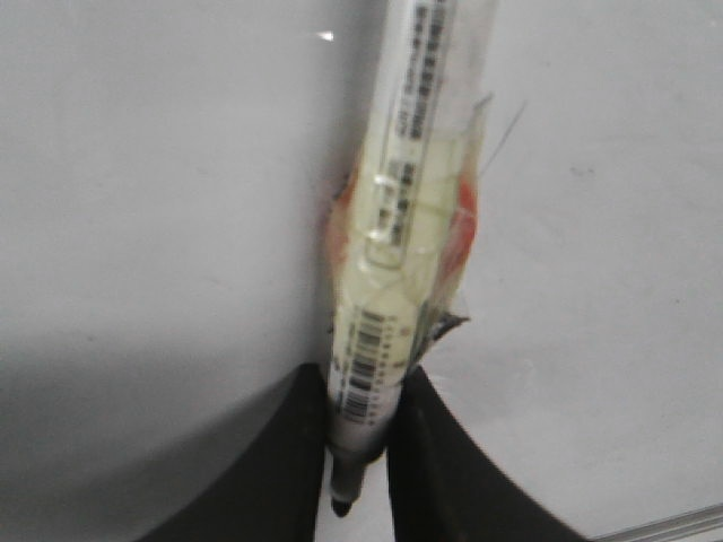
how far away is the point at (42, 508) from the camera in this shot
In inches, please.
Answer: Maybe 4.7 in.
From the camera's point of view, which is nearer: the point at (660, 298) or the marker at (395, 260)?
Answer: The marker at (395, 260) is nearer.
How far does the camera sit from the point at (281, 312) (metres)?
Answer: I'd estimate 0.111 m.
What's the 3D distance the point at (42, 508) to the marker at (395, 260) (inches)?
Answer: It's about 3.7 in.
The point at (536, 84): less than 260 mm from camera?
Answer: Yes.
